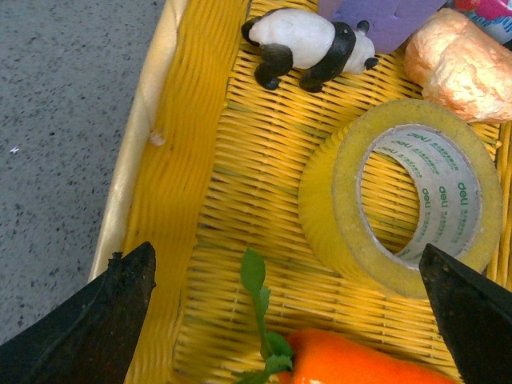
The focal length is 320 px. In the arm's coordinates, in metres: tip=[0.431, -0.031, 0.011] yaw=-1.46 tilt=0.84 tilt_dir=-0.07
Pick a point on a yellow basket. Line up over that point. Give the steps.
Yellow basket: at (218, 148)
Spot straight below the gripper: (239, 272)
Offset right in the picture ≈ -0.017 m
Offset up in the picture ≈ 0.076 m
Picture right, in the arm's axes = (cos(yaw), sin(yaw)) = (cos(-1.46), sin(-1.46)) = (0.111, -0.994)
Picture up, in the arm's axes = (-sin(yaw), cos(yaw)) = (0.994, 0.111)
Move = offset right × picture right + offset up × picture up = -0.017 × (0.111, -0.994) + 0.076 × (0.994, 0.111) = (0.074, 0.025) m
New position = tip + move = (0.431, -0.031) + (0.074, 0.025) = (0.505, -0.006) m
Length of the move = √(0.074² + 0.025²) = 0.078 m
Already lined up (within 0.02 m)? 0.078 ≥ 0.02, so no
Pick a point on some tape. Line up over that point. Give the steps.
Tape: at (449, 164)
Spot straight below the gripper: (239, 272)
Offset right in the picture ≈ 0.123 m
Offset up in the picture ≈ 0.068 m
Picture right, in the arm's axes = (cos(yaw), sin(yaw)) = (cos(-1.46), sin(-1.46)) = (0.111, -0.994)
Picture up, in the arm's axes = (-sin(yaw), cos(yaw)) = (0.994, 0.111)
Move = offset right × picture right + offset up × picture up = 0.123 × (0.111, -0.994) + 0.068 × (0.994, 0.111) = (0.081, -0.115) m
New position = tip + move = (0.431, -0.031) + (0.081, -0.115) = (0.512, -0.146) m
Length of the move = √(0.081² + (-0.115)²) = 0.141 m
Already lined up (within 0.02 m)? 0.141 ≥ 0.02, so no
